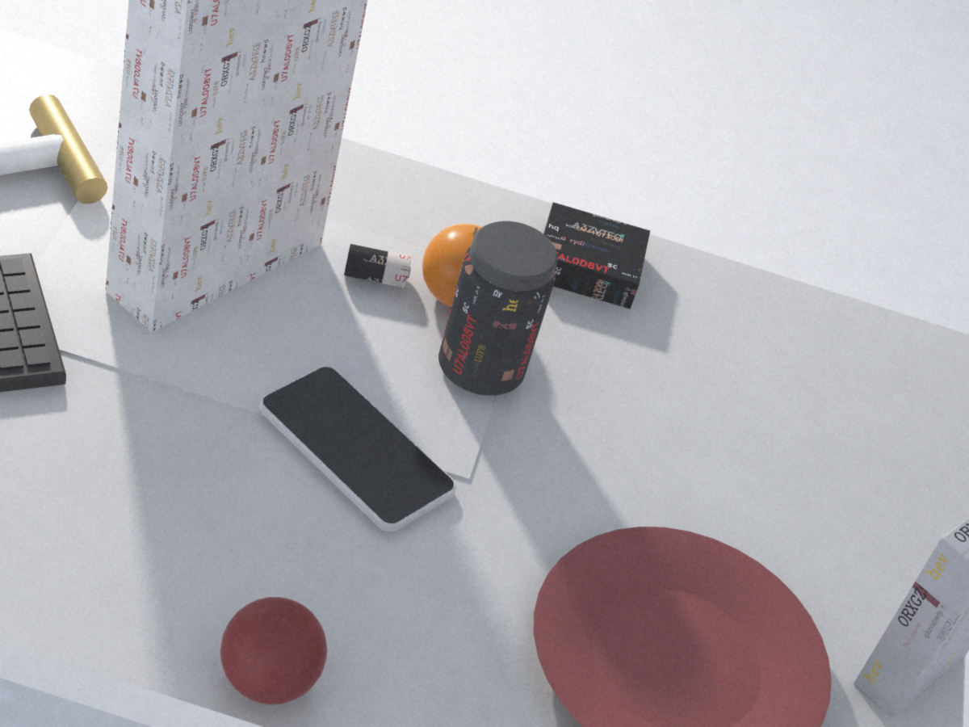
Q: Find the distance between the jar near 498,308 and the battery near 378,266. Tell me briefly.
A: Around 0.15 metres, point to point.
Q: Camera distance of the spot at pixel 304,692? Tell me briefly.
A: Roughly 1.11 metres from the viewpoint.
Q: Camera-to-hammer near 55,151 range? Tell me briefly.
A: That's 1.43 metres.
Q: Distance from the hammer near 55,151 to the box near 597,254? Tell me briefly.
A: Looks like 0.45 metres.
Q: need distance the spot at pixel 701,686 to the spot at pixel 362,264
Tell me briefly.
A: Around 0.43 metres.
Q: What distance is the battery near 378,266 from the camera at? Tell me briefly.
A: It's 1.41 metres away.
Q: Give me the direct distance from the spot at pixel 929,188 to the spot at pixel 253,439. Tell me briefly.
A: ~1.77 metres
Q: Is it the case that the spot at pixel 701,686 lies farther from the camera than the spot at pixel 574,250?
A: nope
